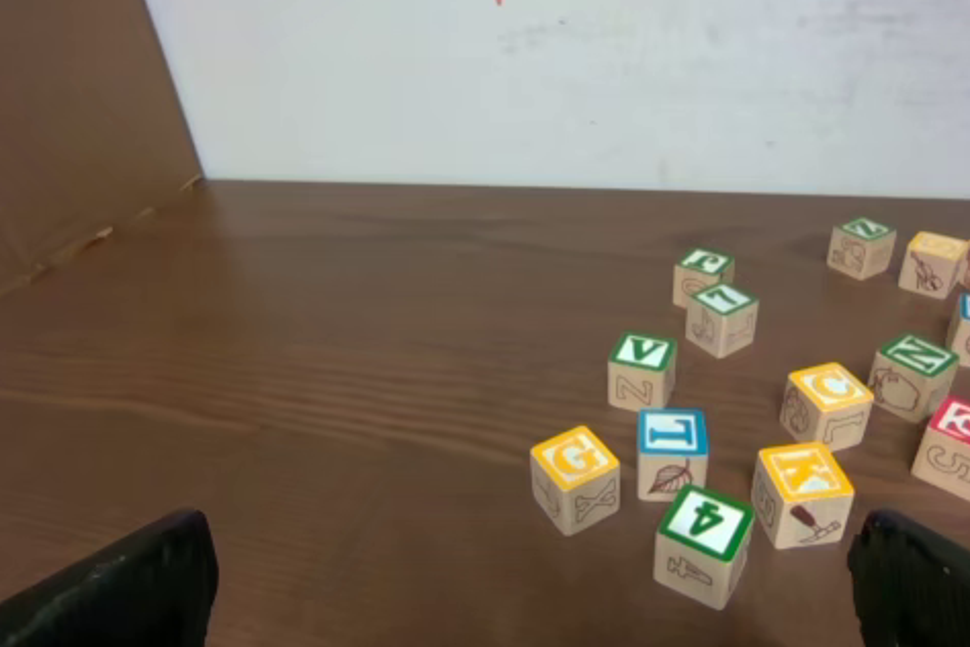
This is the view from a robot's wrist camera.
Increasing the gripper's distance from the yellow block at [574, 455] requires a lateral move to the left.
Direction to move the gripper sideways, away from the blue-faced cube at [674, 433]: left.
